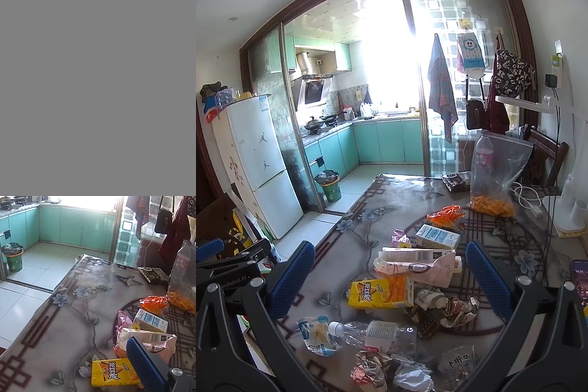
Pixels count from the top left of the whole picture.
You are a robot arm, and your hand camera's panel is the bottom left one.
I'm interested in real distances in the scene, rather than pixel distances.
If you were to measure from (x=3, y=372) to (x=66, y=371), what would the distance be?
15.6cm

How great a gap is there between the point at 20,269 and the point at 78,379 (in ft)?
6.622

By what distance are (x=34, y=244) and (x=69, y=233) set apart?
0.710m

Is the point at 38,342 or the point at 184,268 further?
the point at 184,268

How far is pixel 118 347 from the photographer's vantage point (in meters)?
0.379

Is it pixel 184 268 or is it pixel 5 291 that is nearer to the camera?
pixel 184 268

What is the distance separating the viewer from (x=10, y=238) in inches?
78.11

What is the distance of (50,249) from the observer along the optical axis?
2.737 meters

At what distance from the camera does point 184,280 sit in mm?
629

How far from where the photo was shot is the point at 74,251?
283.1cm

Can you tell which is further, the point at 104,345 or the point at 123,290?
the point at 123,290

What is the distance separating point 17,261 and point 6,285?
0.392m

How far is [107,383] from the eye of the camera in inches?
12.25

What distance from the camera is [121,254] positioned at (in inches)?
52.53

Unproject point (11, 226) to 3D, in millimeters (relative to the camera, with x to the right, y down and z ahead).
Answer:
(-1209, -1007, 1934)

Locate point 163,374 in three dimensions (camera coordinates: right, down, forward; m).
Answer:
(0.038, 0.043, 0.075)

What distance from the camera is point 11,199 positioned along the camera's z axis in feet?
6.240

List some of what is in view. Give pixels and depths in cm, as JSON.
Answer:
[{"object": "patterned table", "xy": [62, 326], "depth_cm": 46.6}, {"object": "milk carton", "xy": [150, 321], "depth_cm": 52.5}, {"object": "yellow drink carton", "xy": [111, 372], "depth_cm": 32.8}]
